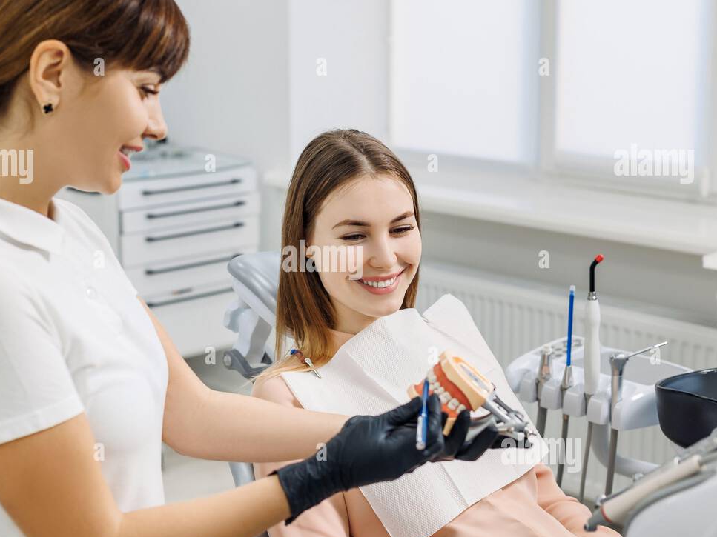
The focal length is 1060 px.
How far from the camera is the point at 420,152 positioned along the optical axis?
12.0ft

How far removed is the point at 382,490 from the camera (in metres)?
1.43

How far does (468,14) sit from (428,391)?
8.06 ft

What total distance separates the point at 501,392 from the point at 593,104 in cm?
175

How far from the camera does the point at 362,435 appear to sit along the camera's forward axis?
115 cm

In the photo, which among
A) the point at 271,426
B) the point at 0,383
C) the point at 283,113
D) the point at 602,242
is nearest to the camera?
the point at 0,383

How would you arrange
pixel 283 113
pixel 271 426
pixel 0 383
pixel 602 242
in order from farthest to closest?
pixel 283 113, pixel 602 242, pixel 271 426, pixel 0 383

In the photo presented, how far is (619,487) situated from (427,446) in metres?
1.97

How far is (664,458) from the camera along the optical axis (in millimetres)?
2773

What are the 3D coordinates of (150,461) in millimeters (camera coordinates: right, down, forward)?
(-229, 214, 1161)

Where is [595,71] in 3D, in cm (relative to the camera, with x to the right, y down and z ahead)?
(69, -57, 313)

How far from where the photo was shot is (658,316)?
2.78 m

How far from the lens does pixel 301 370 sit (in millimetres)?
1576

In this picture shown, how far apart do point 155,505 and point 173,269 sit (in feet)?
7.64

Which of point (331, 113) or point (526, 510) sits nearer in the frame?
point (526, 510)

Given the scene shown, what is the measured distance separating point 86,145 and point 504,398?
2.57 feet

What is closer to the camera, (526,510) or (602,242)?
(526,510)

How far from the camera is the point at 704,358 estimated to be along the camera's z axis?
2680 millimetres

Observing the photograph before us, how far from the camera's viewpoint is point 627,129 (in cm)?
308

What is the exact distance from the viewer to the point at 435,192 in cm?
326

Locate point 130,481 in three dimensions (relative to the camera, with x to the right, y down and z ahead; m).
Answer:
(-0.25, 0.23, 1.13)

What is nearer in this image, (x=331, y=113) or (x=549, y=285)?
(x=549, y=285)

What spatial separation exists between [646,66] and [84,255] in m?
2.18
